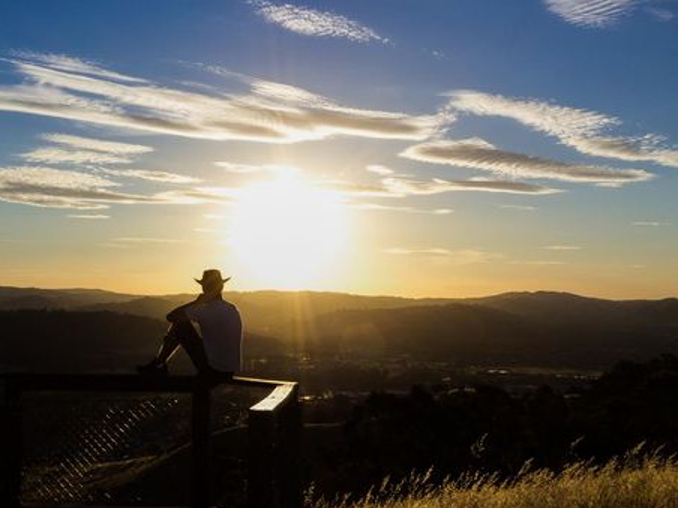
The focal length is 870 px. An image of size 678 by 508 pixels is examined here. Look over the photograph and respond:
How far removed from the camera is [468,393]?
142 ft

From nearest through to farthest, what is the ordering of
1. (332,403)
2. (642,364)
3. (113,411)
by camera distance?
(113,411) < (642,364) < (332,403)

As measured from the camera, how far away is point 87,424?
863 cm

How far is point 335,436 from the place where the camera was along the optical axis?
5678cm

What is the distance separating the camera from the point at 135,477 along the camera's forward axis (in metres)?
52.0

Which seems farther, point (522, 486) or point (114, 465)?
point (114, 465)

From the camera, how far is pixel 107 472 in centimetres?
6008

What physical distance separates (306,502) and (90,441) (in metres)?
2.50

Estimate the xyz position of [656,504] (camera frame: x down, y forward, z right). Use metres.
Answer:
(2.42, 8.65, 3.05)

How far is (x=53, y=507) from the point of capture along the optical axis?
24.5ft

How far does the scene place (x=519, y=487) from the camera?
10.7 meters

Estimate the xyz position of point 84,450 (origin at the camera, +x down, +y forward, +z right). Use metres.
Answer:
(1.97, 8.58, -2.54)

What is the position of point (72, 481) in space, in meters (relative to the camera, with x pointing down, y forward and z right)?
(2.37, 8.88, -2.76)

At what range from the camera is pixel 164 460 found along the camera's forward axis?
55.1 m

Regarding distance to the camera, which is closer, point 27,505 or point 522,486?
point 27,505

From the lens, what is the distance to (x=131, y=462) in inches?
2495

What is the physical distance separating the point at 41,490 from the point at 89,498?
1392 millimetres

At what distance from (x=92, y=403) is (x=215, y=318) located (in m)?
1.55

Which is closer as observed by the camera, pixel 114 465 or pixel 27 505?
pixel 27 505

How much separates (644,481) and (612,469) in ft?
2.33

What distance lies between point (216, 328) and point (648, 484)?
4909 mm

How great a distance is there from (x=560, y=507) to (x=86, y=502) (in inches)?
187

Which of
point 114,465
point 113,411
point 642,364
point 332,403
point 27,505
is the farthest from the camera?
point 332,403
